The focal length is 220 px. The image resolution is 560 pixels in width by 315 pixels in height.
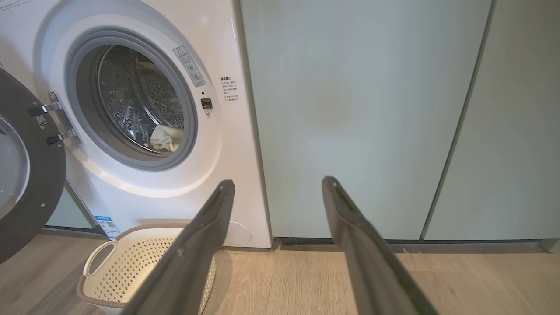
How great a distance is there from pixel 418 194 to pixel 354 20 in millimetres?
412

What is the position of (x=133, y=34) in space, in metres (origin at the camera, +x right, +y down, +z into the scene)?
(-0.287, -0.244, 0.409)

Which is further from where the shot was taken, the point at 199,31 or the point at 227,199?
the point at 199,31

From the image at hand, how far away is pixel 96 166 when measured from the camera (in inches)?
23.40

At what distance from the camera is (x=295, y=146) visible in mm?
478

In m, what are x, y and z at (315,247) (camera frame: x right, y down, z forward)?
(0.118, 0.291, 0.693)

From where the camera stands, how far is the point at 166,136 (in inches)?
26.09

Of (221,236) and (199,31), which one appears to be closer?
(221,236)

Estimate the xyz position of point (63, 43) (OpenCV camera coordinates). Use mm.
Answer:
(-454, -243, 424)

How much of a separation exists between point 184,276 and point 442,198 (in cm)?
61.6

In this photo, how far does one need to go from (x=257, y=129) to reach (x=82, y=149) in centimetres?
50.5

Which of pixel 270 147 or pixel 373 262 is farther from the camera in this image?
pixel 270 147

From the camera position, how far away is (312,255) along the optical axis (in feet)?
2.193

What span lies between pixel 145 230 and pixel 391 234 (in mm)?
708

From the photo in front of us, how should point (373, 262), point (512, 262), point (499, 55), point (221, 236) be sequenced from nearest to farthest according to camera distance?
point (373, 262)
point (221, 236)
point (499, 55)
point (512, 262)

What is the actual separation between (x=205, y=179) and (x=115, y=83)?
0.483m

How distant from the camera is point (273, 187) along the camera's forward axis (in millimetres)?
541

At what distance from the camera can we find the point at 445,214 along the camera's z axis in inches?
20.88

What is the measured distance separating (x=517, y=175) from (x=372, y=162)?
327 mm

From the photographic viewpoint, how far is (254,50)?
0.389 meters

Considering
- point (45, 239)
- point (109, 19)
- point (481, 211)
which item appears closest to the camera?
point (109, 19)

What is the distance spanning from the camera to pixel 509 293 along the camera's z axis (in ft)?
1.673

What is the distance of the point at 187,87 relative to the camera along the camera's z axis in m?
0.455
